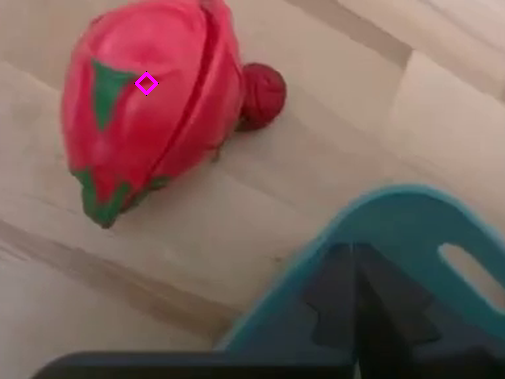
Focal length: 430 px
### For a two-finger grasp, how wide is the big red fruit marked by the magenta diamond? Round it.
approximately 5 centimetres

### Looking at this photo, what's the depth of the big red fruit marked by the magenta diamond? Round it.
approximately 11 centimetres

